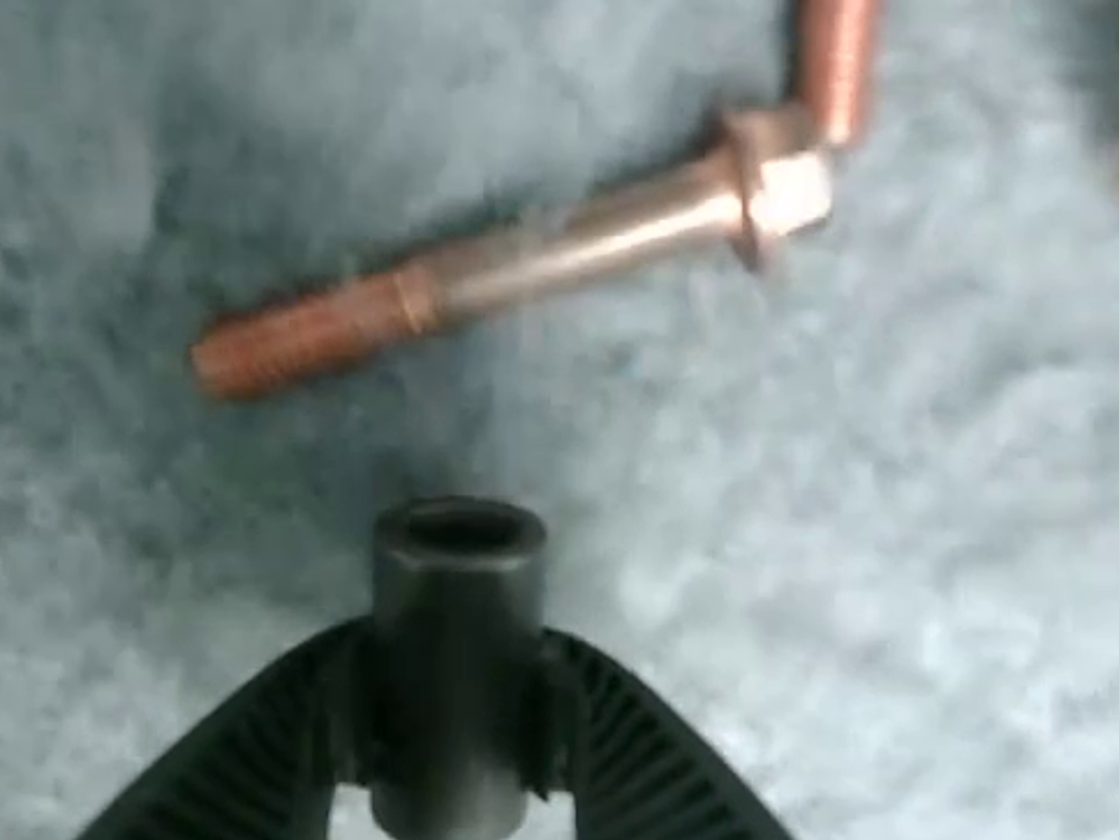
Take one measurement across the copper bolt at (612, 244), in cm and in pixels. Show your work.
Physical span ≈ 7.1 cm
Edge pixels: (241, 397), (825, 158)
Span in the image = √((825 − 241)² + (397 − 158)²) = 631 px
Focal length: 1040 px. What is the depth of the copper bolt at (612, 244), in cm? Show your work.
Distance = focal length × physical span / span in the image = 1040 × 7.1 / 631 = 11.7 cm
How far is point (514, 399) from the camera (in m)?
0.125
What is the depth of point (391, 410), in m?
0.125
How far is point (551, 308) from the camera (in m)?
0.124
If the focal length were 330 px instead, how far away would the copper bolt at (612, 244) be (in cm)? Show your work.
Distance = focal length × physical span / span in the image = 330 × 7.1 / 631 = 3.7 cm
